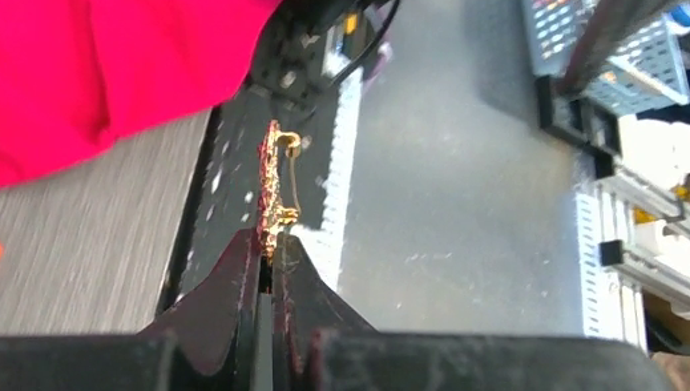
depth of pixel (130, 57): 38.2 centimeters
farther item, pixel (177, 273) vs pixel (531, 61): pixel (531, 61)
pixel (144, 261) observed depth: 36.8 centimeters
range to pixel (107, 112): 36.0 centimeters
range pixel (177, 273) to pixel (107, 112): 11.9 centimeters
more distant of pixel (622, 218) / pixel (438, 124): pixel (622, 218)
est. distance pixel (622, 218) to pixel (531, 61): 23.5 centimeters
